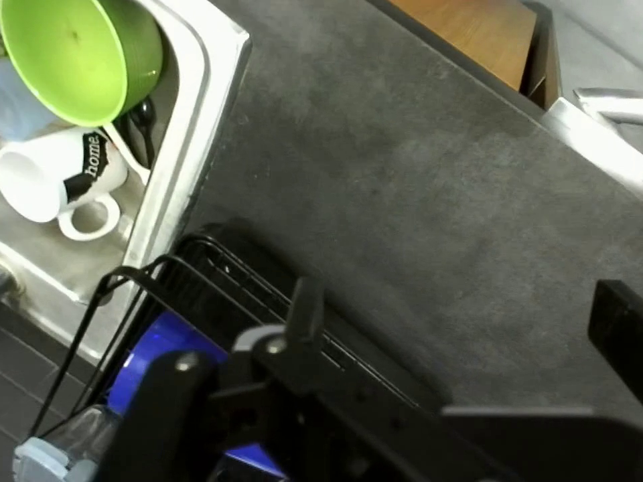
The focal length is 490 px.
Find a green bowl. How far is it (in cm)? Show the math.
Location: (72, 59)
Edge pixels: (12, 63), (163, 63)
Apparent span = 163 - 12 = 151 px
Real span ≈ 15.2 cm
Depth = focal length × real span / apparent span = 490 × 15.2 / 151 = 49.3 cm
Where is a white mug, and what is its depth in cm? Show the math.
Location: (52, 174)
Edge pixels: (18, 142), (120, 213)
Apparent span = √((120 - 18)² + (213 - 142)²) = 124 px
Real span ≈ 14.5 cm
Depth = focal length × real span / apparent span = 490 × 14.5 / 124 = 57.3 cm
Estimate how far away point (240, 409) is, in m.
0.111
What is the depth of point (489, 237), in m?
0.355
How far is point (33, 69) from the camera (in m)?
0.510
